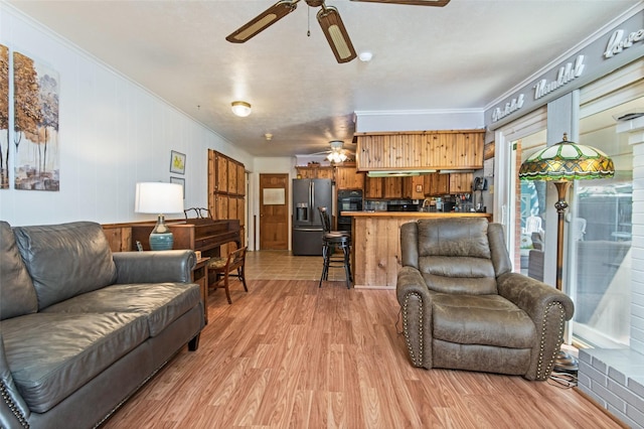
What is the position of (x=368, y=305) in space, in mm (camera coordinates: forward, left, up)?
(3131, -527, -1027)

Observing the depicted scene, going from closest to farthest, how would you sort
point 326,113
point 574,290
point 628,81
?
1. point 628,81
2. point 574,290
3. point 326,113

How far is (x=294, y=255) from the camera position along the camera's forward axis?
21.0 ft

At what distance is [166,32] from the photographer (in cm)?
208

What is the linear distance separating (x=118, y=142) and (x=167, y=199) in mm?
897

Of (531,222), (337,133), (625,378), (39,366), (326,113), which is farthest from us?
(337,133)

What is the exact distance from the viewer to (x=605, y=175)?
183 cm

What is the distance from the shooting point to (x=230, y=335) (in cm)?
237

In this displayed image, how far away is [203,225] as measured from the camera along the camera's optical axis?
10.7 feet

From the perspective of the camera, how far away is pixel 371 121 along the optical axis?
4.05 m

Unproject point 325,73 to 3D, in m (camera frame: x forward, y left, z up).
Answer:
(2.74, -0.03, 1.39)

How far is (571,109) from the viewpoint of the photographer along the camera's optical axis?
2.36m

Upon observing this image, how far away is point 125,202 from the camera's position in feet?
9.35

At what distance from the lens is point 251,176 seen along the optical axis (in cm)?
719

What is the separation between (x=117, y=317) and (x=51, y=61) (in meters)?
2.09

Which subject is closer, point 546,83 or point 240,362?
point 240,362

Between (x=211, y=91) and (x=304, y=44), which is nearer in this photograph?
(x=304, y=44)

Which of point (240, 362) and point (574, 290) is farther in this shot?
point (574, 290)

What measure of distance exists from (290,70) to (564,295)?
2.78 meters

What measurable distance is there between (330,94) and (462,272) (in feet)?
7.83

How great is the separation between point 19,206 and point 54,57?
1.18 meters

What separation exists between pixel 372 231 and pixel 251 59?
249 centimetres

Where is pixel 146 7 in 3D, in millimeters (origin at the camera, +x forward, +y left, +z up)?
(1827, 1155, 1360)
